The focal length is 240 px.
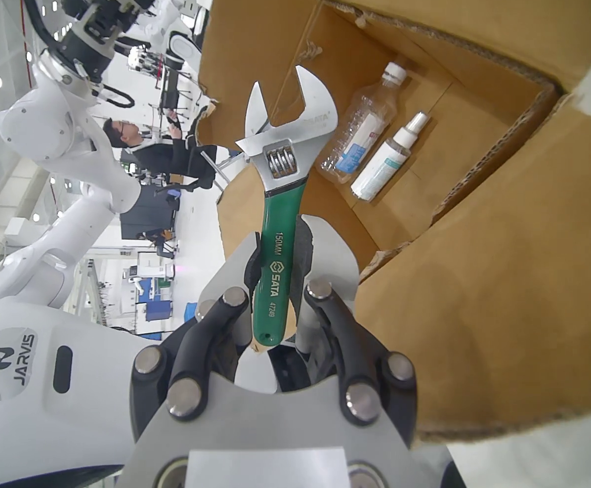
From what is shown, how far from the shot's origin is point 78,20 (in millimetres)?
224

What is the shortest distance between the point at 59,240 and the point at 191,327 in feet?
1.939

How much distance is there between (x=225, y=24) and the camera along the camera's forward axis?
258 mm

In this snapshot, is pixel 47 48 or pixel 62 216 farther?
pixel 62 216

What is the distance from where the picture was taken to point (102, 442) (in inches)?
11.39

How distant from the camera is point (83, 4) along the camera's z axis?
8.38 inches

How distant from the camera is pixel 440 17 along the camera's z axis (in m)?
0.132

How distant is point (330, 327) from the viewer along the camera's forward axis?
77 millimetres

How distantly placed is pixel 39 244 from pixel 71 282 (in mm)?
99

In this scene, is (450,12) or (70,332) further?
(70,332)

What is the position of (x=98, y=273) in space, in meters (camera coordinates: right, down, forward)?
(-4.497, 0.685, 5.006)

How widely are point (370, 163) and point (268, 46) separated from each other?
0.684 ft

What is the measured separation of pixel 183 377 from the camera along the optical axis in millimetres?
60

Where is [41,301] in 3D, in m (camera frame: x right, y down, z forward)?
(-0.485, 0.112, 0.399)

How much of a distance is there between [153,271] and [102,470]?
5.246 meters

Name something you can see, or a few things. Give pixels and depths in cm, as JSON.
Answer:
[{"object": "green-handled steel adjustable wrench", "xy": [281, 216], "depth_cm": 11.6}]

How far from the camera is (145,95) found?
432.3cm

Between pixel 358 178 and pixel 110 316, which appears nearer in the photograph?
pixel 358 178
